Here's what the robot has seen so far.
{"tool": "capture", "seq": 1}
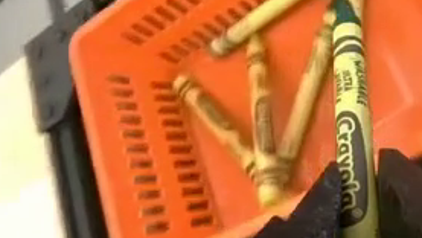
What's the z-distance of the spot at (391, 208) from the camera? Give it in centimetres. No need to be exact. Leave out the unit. 9
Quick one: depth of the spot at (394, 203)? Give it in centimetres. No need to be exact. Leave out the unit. 8
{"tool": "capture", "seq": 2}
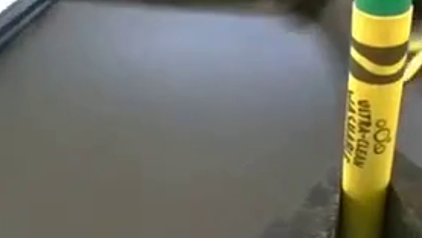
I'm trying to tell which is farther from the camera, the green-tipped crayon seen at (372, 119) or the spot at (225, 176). spot at (225, 176)
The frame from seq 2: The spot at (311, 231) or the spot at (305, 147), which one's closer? spot at (311, 231)
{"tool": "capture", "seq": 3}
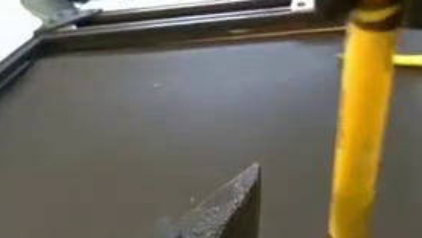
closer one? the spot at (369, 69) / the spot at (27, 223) spot at (369, 69)
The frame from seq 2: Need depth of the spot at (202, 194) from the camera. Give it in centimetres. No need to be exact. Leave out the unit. 30
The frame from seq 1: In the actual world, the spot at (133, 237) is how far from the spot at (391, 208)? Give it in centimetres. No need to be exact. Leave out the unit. 13
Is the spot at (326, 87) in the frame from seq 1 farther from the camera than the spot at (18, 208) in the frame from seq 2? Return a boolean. false
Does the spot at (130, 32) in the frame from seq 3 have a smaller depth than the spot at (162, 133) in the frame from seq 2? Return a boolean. false
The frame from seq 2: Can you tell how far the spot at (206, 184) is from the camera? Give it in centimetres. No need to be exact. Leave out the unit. 31
